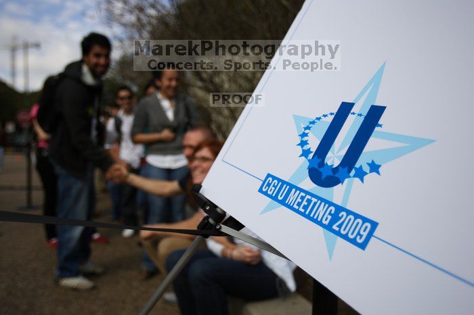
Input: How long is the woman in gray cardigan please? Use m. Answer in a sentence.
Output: It measures roughly 1.66 m.
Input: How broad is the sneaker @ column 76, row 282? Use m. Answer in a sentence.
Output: It's about 0.10 m across.
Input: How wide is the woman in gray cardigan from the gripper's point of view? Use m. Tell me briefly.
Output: Around 0.40 m, I'd say.
